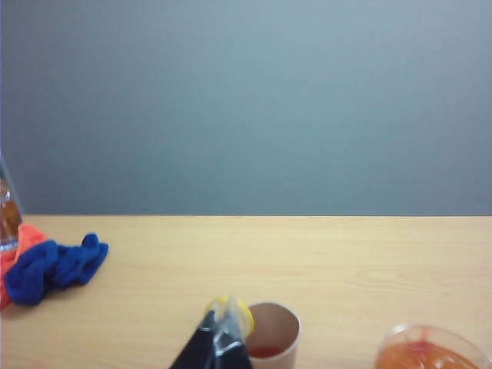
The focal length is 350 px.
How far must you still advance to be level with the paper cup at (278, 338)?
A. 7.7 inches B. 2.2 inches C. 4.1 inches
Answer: A. 7.7 inches
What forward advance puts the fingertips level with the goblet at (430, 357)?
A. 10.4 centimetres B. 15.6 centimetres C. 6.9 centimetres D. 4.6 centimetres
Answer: C. 6.9 centimetres
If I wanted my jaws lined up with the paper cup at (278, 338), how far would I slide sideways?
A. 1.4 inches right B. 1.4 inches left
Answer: A. 1.4 inches right
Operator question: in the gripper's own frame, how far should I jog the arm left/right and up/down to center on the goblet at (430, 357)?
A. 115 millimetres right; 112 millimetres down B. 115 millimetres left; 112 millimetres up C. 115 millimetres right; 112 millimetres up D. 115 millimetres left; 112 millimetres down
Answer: A. 115 millimetres right; 112 millimetres down
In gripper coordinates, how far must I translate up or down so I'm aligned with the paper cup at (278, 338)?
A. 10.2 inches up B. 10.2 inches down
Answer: B. 10.2 inches down
